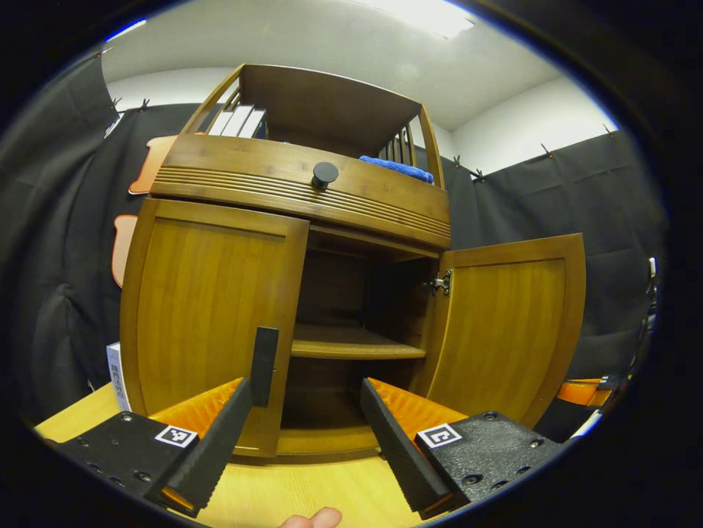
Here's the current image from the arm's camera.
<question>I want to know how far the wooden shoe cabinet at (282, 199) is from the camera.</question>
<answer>approximately 321 mm</answer>
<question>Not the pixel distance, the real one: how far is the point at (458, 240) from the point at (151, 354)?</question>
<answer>approximately 1152 mm</answer>
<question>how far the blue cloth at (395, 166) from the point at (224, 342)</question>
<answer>approximately 475 mm</answer>
